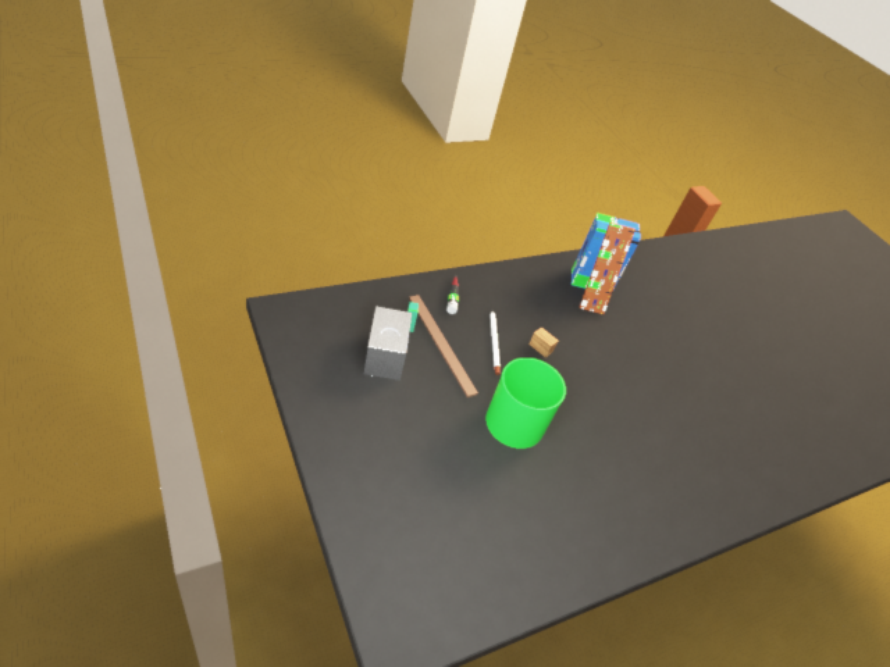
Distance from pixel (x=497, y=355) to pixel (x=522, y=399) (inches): 3.7
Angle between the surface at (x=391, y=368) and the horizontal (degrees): 90
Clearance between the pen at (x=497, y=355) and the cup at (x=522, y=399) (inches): 1.8
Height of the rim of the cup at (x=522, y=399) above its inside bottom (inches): 3.8
